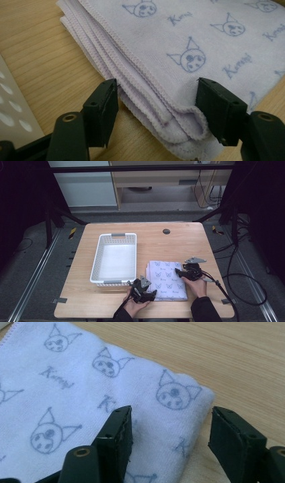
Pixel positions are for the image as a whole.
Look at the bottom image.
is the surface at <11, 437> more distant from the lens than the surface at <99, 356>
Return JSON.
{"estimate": false}
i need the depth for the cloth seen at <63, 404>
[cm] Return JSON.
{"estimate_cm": 11.7}
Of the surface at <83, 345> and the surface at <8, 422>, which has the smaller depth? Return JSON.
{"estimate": "surface at <8, 422>"}
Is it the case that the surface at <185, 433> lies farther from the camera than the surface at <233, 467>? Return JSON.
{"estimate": true}
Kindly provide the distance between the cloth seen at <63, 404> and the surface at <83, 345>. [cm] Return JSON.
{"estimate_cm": 5.1}
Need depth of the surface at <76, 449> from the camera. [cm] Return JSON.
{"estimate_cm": 6.6}
